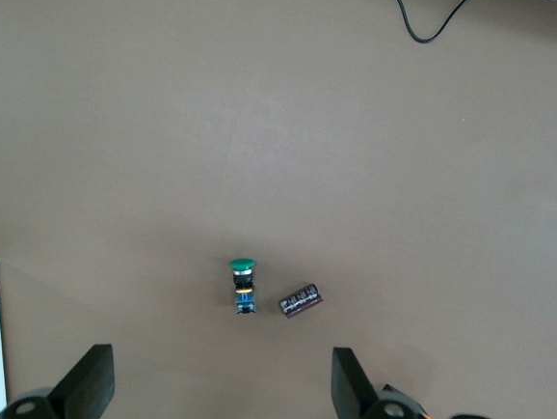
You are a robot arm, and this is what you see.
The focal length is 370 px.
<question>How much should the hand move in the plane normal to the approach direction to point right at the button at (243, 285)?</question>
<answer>right 0.3 cm; down 8.0 cm</answer>
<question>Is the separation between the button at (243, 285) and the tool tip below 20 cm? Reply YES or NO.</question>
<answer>NO</answer>
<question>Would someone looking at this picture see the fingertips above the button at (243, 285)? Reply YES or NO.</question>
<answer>NO</answer>
